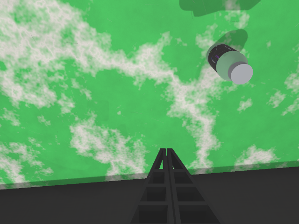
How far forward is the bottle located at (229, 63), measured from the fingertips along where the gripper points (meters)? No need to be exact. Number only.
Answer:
0.18
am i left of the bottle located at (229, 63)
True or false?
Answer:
True
